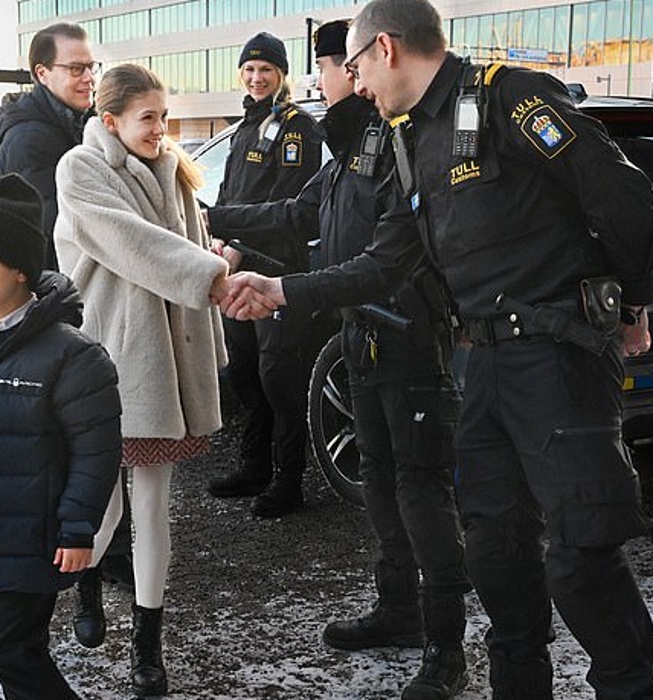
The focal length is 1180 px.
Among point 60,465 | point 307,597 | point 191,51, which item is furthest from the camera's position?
point 191,51

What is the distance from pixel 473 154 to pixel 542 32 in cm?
5766

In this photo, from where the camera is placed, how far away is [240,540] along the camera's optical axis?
4.83 meters

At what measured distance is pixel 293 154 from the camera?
5367 mm

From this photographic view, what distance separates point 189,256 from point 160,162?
0.44 meters

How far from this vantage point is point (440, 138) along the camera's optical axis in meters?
2.88

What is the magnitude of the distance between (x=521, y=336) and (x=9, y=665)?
54.8 inches

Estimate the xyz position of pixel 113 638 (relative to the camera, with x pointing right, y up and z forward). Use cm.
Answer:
(-69, -94, 380)

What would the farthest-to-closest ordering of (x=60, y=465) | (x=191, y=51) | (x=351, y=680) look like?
(x=191, y=51)
(x=351, y=680)
(x=60, y=465)

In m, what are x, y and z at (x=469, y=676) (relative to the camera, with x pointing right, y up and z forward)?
(0.43, -0.99, 3.53)

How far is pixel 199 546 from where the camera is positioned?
4749 mm

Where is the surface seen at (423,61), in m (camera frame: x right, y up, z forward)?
(0.24, 0.71, 2.94)

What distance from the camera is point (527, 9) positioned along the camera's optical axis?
190 ft

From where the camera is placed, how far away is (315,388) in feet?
16.9

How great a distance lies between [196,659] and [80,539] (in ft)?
3.99

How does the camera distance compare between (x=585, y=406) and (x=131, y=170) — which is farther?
(x=131, y=170)

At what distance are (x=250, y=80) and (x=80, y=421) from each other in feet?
10.6

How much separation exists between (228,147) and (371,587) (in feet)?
11.0

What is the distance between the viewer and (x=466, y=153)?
2.75 metres

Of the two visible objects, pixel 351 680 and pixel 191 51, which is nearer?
pixel 351 680

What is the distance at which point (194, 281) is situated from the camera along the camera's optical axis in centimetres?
331

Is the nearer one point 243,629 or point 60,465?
point 60,465

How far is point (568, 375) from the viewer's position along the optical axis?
8.83ft
